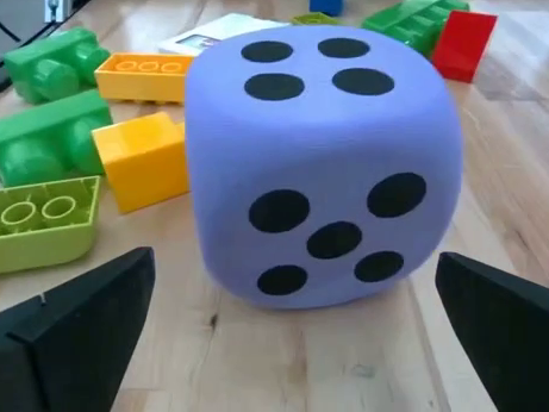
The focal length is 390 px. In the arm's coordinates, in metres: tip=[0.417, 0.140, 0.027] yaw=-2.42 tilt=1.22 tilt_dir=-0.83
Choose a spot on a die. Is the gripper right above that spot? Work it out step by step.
Die: pixel (323, 168)
Spot straight below the gripper: (299, 265)
Gap right in the image ≈ 0.006 m
Gap up in the image ≈ 0.005 m
Image right, in the arm's axes = (cos(yaw), sin(yaw)) = (cos(-2.42), sin(-2.42)) = (-0.751, -0.661)
Image up, in the arm's axes = (-sin(yaw), cos(yaw)) = (0.661, -0.751)
Move = gap right · image right + gap up · image up = 0.006 · (-0.751, -0.661) + 0.005 · (0.661, -0.751) = (-0.001, -0.008) m
New position = tip + move = (0.417, 0.140) + (-0.001, -0.008) = (0.416, 0.132) m
Length of the move = √((-0.001)² + (-0.008)²) = 0.008 m
Lined up (within 0.02 m)? 0.008 < 0.02, so yes
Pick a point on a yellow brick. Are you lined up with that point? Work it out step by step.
Yellow brick: pixel (144, 160)
Spot straight below the gripper: (299, 265)
Gap right in the image ≈ -0.063 m
Gap up in the image ≈ 0.070 m
Image right, in the arm's axes = (cos(yaw), sin(yaw)) = (cos(-2.42), sin(-2.42)) = (-0.751, -0.661)
Image up, in the arm's axes = (-sin(yaw), cos(yaw)) = (0.661, -0.751)
Move = gap right · image right + gap up · image up = -0.063 · (-0.751, -0.661) + 0.070 · (0.661, -0.751) = (0.094, -0.011) m
New position = tip + move = (0.417, 0.140) + (0.094, -0.011) = (0.511, 0.129) m
Length of the move = √(0.094² + (-0.011)²) = 0.095 m
Lined up (within 0.02 m)? 0.095 ≥ 0.02, so no
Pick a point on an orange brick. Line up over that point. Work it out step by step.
Orange brick: pixel (144, 70)
Spot straight below the gripper: (299, 265)
Gap right in the image ≈ -0.089 m
Gap up in the image ≈ 0.179 m
Image right, in the arm's axes = (cos(yaw), sin(yaw)) = (cos(-2.42), sin(-2.42)) = (-0.751, -0.661)
Image up, in the arm's axes = (-sin(yaw), cos(yaw)) = (0.661, -0.751)
Move = gap right · image right + gap up · image up = -0.089 · (-0.751, -0.661) + 0.179 · (0.661, -0.751) = (0.185, -0.076) m
New position = tip + move = (0.417, 0.140) + (0.185, -0.076) = (0.602, 0.064) m
Length of the move = √(0.185² + (-0.076)²) = 0.200 m
Lined up to begin with (within 0.02 m)? 0.200 ≥ 0.02, so no
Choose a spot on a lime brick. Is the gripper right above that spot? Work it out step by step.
Lime brick: pixel (11, 231)
Spot straight below the gripper: (299, 265)
Gap right in the image ≈ -0.113 m
Gap up in the image ≈ 0.038 m
Image right, in the arm's axes = (cos(yaw), sin(yaw)) = (cos(-2.42), sin(-2.42)) = (-0.751, -0.661)
Image up, in the arm's axes = (-sin(yaw), cos(yaw)) = (0.661, -0.751)
Move = gap right · image right + gap up · image up = -0.113 · (-0.751, -0.661) + 0.038 · (0.661, -0.751) = (0.110, 0.046) m
New position = tip + move = (0.417, 0.140) + (0.110, 0.046) = (0.527, 0.186) m
Length of the move = √(0.110² + 0.046²) = 0.119 m
Lined up (within 0.02 m)? 0.119 ≥ 0.02, so no
